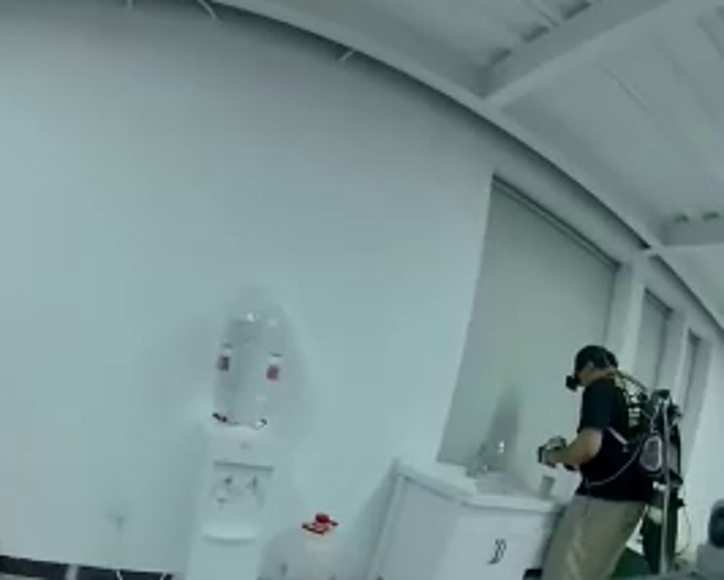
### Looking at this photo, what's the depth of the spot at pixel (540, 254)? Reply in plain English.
Approximately 2.69 m.

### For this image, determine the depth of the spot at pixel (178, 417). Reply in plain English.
Estimated at 1.51 m.

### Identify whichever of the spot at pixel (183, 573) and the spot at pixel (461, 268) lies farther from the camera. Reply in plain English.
Looks like the spot at pixel (461, 268).

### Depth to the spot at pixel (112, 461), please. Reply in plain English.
Approximately 1.35 m.

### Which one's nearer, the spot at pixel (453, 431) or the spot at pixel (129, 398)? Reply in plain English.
Looks like the spot at pixel (129, 398).

